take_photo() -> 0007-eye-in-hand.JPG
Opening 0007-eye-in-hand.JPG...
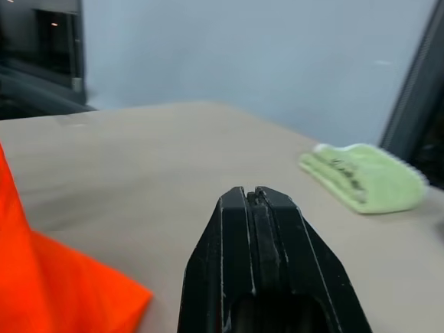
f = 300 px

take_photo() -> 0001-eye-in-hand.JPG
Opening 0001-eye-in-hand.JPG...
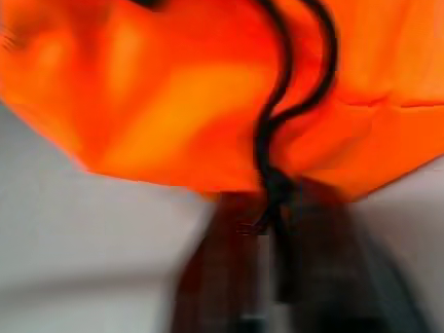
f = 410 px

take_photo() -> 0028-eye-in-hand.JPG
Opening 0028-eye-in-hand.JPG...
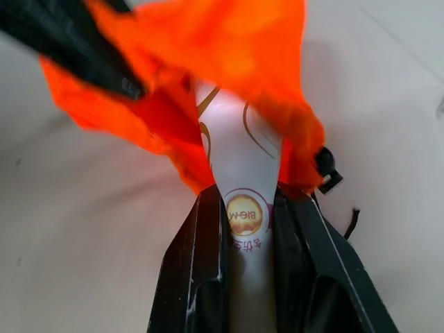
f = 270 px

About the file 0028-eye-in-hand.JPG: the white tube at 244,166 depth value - 7 centimeters
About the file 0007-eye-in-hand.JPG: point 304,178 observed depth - 47 centimeters
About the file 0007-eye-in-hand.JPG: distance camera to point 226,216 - 7 centimeters
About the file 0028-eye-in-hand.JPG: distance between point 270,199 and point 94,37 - 6 centimeters
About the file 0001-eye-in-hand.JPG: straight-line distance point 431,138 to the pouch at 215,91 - 6 centimeters
